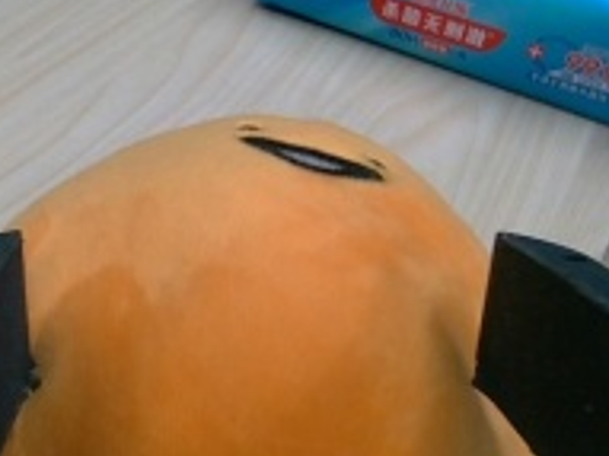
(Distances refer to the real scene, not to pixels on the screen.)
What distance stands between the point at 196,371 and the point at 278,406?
0.040 feet

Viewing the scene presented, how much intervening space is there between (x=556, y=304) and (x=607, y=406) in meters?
0.014

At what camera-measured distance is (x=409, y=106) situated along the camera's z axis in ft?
1.023

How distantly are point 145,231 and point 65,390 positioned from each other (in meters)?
0.029

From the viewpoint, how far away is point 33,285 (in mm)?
113

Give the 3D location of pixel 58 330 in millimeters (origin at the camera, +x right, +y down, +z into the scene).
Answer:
(-38, 16, 103)

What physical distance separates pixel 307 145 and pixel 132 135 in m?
0.156

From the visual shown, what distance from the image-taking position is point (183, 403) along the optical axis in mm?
92

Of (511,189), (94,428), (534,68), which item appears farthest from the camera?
(534,68)

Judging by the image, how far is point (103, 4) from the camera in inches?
13.53

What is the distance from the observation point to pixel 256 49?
33.0 centimetres

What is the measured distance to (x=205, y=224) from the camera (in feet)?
0.359

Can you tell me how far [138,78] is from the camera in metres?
0.305

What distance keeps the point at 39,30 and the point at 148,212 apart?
0.250 meters

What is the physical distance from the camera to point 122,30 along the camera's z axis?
13.00 inches

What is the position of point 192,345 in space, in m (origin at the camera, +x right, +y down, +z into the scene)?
(-0.016, 0.016, 0.095)

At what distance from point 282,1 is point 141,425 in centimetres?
28.7

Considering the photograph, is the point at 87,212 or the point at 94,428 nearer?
the point at 94,428

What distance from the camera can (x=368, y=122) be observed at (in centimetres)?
30.1

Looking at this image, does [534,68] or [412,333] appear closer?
[412,333]

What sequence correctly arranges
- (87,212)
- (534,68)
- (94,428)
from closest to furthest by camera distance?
(94,428) → (87,212) → (534,68)

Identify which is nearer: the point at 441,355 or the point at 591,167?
the point at 441,355

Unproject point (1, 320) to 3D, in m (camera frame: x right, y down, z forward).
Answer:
(-0.038, 0.012, 0.083)
